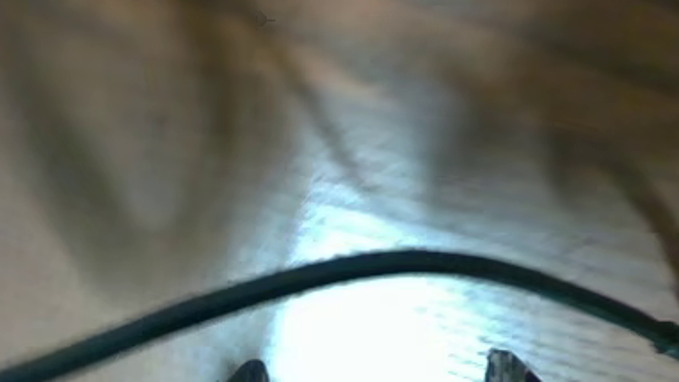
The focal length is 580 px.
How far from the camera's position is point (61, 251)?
17.4 centimetres

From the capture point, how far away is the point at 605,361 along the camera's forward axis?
0.13 m

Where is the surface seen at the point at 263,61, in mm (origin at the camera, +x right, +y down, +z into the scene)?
(-18, -31, 140)

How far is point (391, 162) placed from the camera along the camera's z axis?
0.444 ft

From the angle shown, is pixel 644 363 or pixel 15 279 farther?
pixel 15 279

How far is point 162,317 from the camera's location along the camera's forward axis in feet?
0.55

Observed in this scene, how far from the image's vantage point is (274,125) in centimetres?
14.3

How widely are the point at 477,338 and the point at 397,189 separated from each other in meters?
0.04

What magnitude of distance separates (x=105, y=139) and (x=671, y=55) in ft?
0.45

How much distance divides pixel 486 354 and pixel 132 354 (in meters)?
0.10

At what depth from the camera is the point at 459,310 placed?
138 millimetres

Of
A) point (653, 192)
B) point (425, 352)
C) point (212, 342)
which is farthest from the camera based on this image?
point (212, 342)

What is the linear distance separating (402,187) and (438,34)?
0.04 meters

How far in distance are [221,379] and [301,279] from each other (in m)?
0.04

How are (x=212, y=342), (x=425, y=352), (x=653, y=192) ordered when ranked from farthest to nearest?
(x=212, y=342)
(x=425, y=352)
(x=653, y=192)

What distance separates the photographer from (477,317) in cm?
13.7

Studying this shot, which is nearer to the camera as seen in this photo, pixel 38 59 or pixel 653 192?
pixel 653 192

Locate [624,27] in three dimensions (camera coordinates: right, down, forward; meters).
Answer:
(0.057, -0.033, 0.114)

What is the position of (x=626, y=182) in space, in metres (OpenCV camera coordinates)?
(0.061, -0.002, 0.120)

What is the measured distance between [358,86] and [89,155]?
80 millimetres

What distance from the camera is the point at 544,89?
121 mm

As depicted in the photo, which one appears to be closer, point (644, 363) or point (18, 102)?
point (644, 363)

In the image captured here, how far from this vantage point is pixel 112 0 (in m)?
0.15
